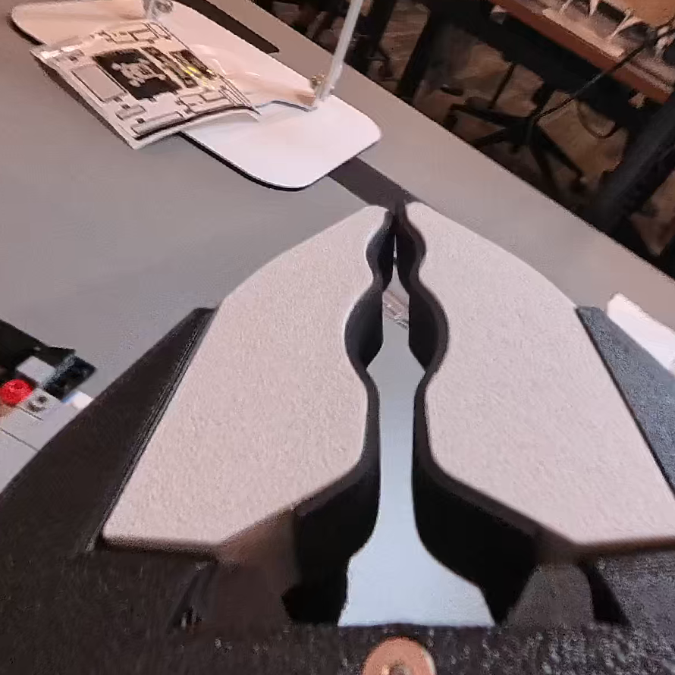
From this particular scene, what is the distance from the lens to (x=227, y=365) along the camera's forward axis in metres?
0.089

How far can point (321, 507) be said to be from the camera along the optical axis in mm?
71

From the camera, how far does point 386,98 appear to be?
21.23 inches

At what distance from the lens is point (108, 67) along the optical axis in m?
0.366

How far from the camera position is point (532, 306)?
94mm

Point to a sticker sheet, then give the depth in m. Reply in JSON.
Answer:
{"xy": [143, 73], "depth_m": 0.371}

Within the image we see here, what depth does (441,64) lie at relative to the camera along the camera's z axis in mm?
2214
